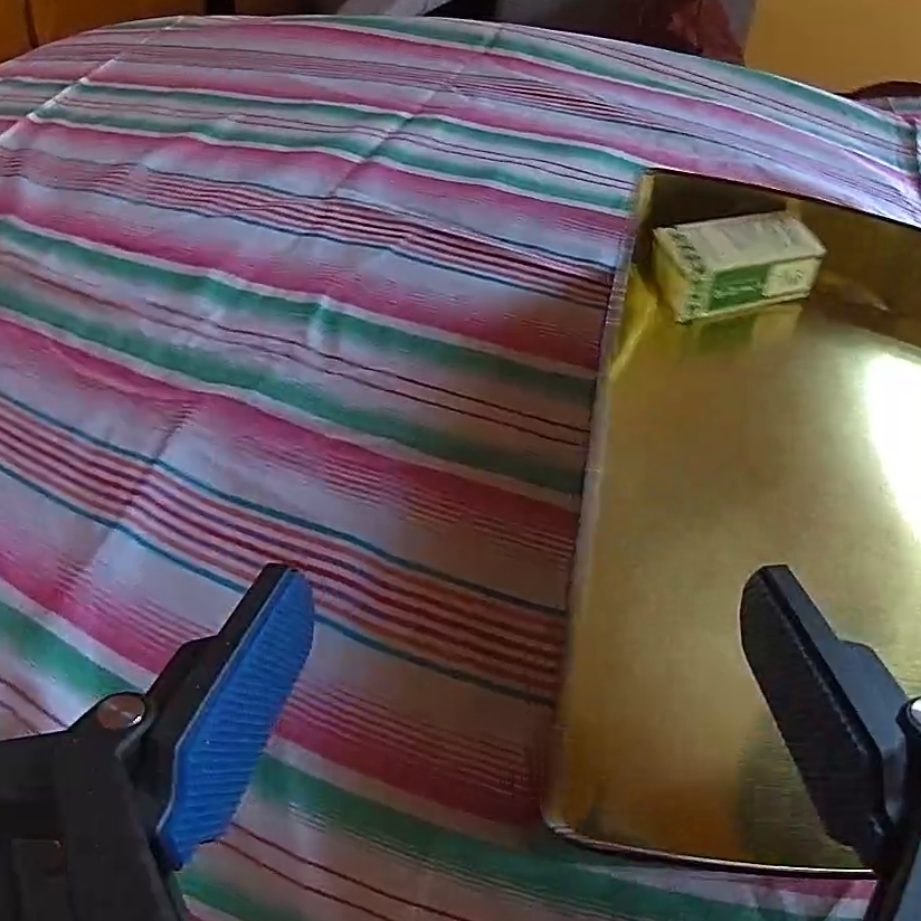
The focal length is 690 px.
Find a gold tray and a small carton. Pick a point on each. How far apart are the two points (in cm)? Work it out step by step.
Gold tray: at (816, 438), depth: about 26.7 cm
Small carton: at (717, 266), depth: about 27.6 cm
Difference in the image plane: about 8.2 cm
Depth difference = 27.6 - 26.7 = 0.9 cm
Distance = sqrt(difference in the image plane^2 + depth difference^2) = sqrt(8.2^2 + 0.9^2) = 8.2 cm
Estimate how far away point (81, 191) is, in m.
0.351
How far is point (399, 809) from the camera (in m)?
0.164
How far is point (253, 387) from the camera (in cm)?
26.3
